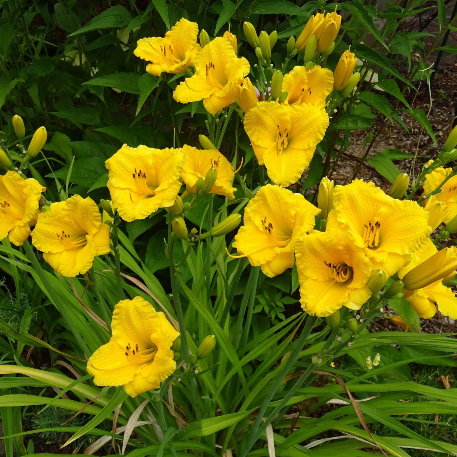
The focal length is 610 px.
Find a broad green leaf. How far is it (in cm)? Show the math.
Pixel: (377, 60)
Edges: (352, 45), (414, 88)
Size in pixels = √((414 − 352)² + (88 − 45)²) = 75 px
Real size ≈ 12.3 cm
Depth = focal length × real size ÷ size in pixels = 610 × 12.3 ÷ 75 = 100.0 cm
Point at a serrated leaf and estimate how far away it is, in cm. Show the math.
Pixel: (107, 20)
Edges: (68, 35), (129, 13)
Size in pixels = √((129 − 68)² + (35 − 13)²) = 65 px
Real size ≈ 11.5 cm
Depth = focal length × real size ÷ size in pixels = 610 × 11.5 ÷ 65 = 107.9 cm
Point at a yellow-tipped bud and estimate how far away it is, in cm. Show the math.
Pixel: (325, 197)
Edges: (323, 218), (326, 177)
Size in pixels = √((326 − 323)² + (218 − 177)²) = 41 px
Real size ≈ 4.9 cm
Depth = focal length × real size ÷ size in pixels = 610 × 4.9 ÷ 41 = 72.9 cm
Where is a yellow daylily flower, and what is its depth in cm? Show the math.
Pixel: (379, 224)
Edges: (334, 192), (417, 248)
Size in pixels = √((417 − 334)² + (248 − 192)²) = 100 px
Real size ≈ 11.2 cm
Depth = focal length × real size ÷ size in pixels = 610 × 11.2 ÷ 100 = 68.3 cm
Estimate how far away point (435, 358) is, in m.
1.212
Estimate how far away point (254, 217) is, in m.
0.743
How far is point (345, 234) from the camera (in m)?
0.662
